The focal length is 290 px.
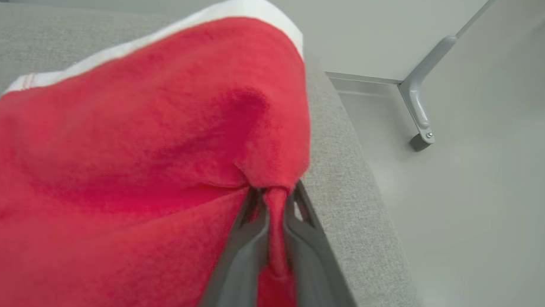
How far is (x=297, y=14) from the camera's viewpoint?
50.9 centimetres

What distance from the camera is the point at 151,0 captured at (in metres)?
0.43

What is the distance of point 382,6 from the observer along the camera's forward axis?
0.53m

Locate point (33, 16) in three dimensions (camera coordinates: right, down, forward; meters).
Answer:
(-0.176, -0.101, 0.206)

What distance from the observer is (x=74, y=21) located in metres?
0.22

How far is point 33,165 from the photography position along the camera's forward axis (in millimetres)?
122

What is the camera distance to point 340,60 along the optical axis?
2.086 ft

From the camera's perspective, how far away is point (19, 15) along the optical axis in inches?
8.01

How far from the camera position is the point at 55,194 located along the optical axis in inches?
4.82

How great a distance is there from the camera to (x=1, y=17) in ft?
0.65
